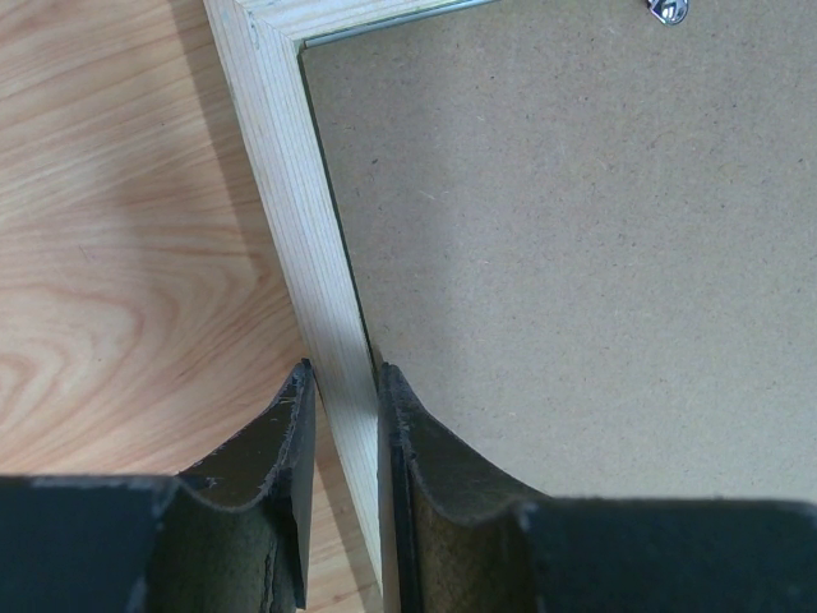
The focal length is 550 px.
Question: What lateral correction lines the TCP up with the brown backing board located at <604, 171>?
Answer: 68 millimetres to the right

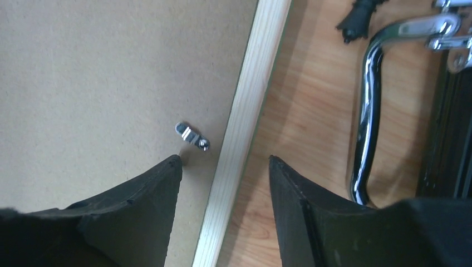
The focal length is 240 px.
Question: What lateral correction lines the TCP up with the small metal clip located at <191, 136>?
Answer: 21 millimetres to the left

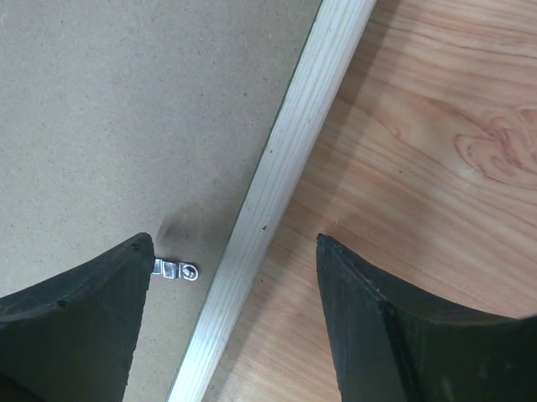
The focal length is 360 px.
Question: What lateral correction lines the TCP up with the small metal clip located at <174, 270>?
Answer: 27 millimetres to the left

